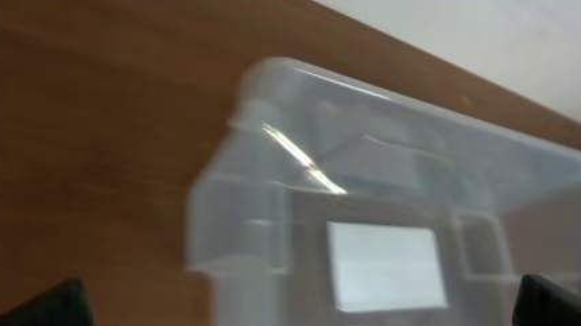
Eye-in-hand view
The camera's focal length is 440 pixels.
Horizontally, the container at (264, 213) is offset from the gripper to the left.
For the fingertips to be even with the container, the arm must advance 8.2 cm.
